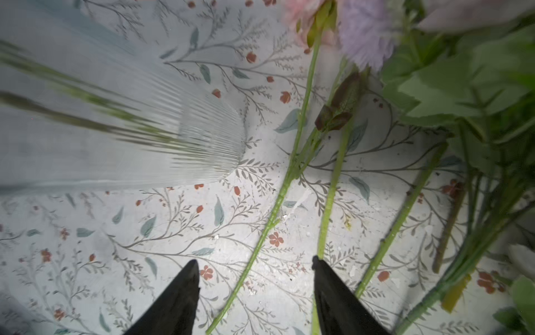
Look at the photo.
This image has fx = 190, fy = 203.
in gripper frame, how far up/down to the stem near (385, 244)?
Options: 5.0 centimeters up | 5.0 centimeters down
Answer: 5.0 centimeters down
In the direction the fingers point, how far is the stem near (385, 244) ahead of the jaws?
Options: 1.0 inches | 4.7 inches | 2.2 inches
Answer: 2.2 inches
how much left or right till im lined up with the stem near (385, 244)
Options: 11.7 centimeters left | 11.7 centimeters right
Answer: 11.7 centimeters right
